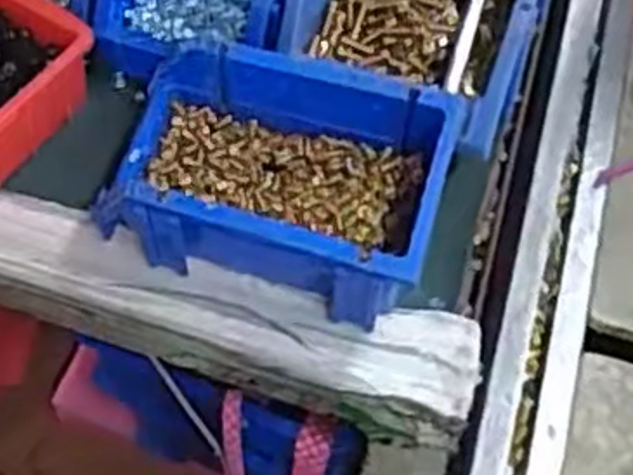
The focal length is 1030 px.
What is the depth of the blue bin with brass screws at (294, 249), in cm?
51.0
